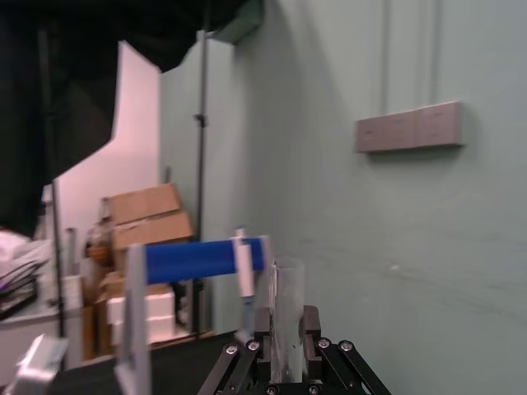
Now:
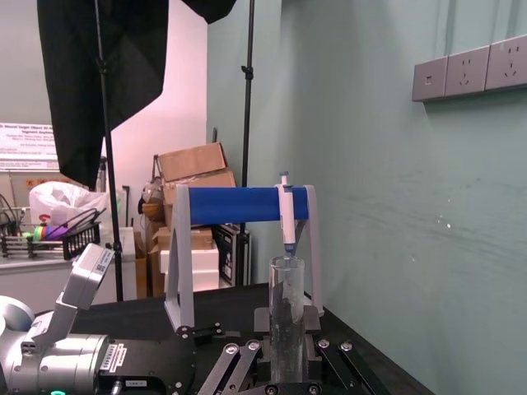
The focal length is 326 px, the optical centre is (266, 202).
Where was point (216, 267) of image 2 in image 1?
[169, 312]
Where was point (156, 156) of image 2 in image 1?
[105, 199]
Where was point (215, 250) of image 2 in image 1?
[168, 294]
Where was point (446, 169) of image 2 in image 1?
[389, 214]
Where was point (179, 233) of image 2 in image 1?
[135, 293]
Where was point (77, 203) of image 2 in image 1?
[14, 254]
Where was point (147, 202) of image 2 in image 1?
[95, 246]
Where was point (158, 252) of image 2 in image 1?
[106, 300]
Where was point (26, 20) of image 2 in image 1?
out of view
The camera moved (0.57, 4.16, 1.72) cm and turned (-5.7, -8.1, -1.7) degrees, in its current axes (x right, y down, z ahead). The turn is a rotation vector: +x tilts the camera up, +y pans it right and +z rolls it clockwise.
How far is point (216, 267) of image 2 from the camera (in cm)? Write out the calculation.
In image 1: (169, 312)
Lens distortion: small
Corrected for the turn = (169, 312) rotated by (5.7, 8.1, 1.7) degrees = (217, 272)
Disparity in y = 272 - 267 = 5 px, too small to triangulate
Depth by eye ~ 176.5 cm
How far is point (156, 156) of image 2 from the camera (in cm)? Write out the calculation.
In image 1: (105, 199)
Lens distortion: small
Corrected for the turn = (105, 199) rotated by (5.7, 8.1, 1.7) degrees = (159, 164)
Disparity in y = 164 - 156 = 8 px, too small to triangulate
Depth by eye ~ 182.4 cm
